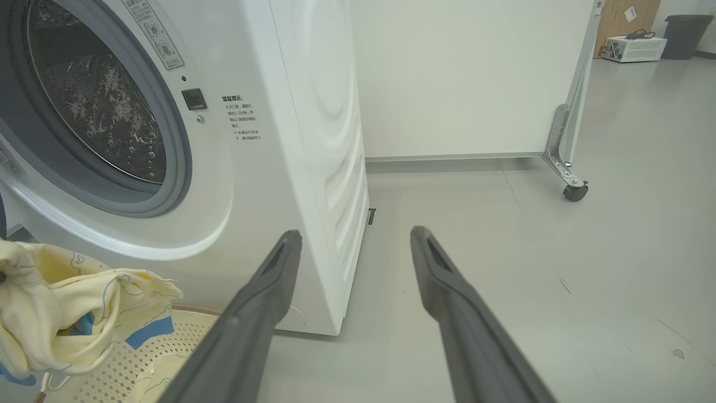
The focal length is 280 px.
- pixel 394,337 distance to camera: 0.537 meters.
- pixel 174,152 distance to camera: 0.340 meters.
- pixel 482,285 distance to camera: 0.608 meters.
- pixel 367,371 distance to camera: 0.492 meters.
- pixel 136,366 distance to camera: 0.505 meters.
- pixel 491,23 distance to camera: 0.728 meters.
